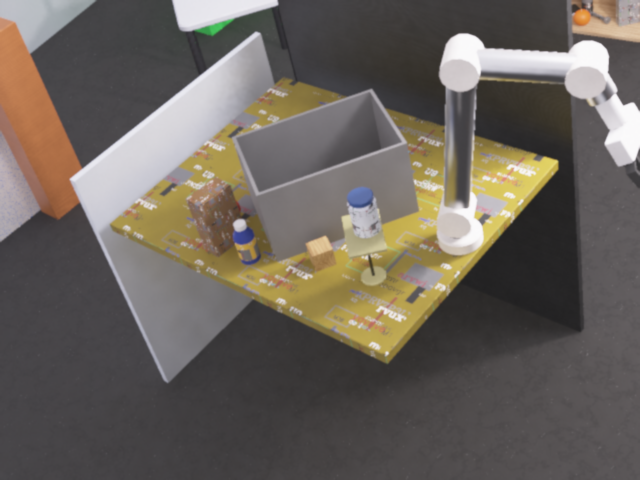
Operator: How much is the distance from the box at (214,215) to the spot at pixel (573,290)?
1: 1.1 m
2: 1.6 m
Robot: 1
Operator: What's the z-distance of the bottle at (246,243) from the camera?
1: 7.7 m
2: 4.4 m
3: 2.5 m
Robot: 3
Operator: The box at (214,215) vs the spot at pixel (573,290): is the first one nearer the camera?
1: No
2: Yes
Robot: 2
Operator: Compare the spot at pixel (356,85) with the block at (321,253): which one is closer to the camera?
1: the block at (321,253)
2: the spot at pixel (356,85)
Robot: 1
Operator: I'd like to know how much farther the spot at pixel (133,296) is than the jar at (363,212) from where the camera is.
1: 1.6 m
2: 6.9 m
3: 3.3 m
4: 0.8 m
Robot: 4
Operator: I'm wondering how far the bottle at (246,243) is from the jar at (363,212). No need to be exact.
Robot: 0.4 m
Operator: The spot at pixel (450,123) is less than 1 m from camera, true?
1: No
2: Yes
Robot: 1
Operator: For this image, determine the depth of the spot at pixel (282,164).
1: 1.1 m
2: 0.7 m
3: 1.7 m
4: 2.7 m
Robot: 4
